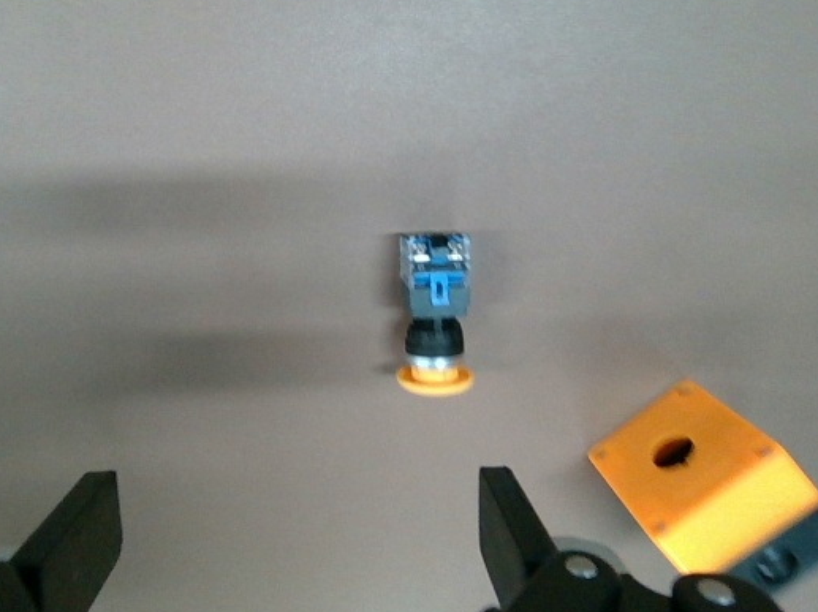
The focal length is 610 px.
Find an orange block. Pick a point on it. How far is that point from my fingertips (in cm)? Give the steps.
Where the fingertips would meet: pixel (298, 479), depth ≈ 16.4 cm
Orange block: pixel (708, 476), depth ≈ 28.0 cm
Forward = object depth - fingertip depth = 28.0 - 16.4 = 11.6 cm
Right of the fingertips ≈ 18.1 cm
Down from the fingertips ≈ 4.2 cm
Distance = √(forward² + right² + down²) = √(11.6² + 18.1² + 4.2²) = 21.9 cm
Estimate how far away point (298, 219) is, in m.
0.314
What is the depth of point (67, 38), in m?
0.291
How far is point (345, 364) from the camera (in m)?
0.332
